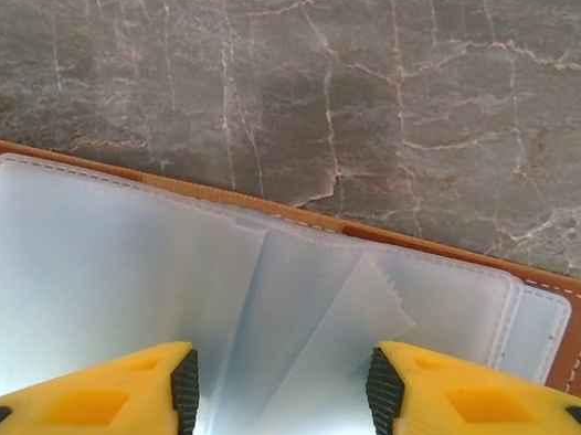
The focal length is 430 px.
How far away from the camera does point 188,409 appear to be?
0.086 m

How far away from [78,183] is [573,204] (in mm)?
100

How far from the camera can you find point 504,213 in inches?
3.53

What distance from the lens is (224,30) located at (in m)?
0.086

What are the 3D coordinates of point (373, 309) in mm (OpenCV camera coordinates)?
(17, 19, 89)

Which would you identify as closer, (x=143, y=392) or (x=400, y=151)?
(x=143, y=392)

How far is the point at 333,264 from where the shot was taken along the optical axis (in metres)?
0.087

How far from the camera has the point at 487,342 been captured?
0.291 feet

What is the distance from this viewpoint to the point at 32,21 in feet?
0.291

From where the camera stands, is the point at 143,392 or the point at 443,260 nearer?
the point at 143,392

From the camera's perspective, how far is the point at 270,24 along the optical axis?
0.085m

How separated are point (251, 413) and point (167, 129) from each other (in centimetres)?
6.3

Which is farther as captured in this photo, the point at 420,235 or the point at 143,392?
the point at 420,235

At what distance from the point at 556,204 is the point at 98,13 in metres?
0.103

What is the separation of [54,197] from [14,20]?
0.040m

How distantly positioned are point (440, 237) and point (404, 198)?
1.1 centimetres

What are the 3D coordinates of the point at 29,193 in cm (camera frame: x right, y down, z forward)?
(-5.3, -0.5, 8.6)

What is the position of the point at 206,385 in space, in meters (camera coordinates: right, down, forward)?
(-0.018, 0.036, 0.093)

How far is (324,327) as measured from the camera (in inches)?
3.54

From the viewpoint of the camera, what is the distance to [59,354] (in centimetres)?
9.3

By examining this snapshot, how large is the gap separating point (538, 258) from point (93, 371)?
0.294 feet
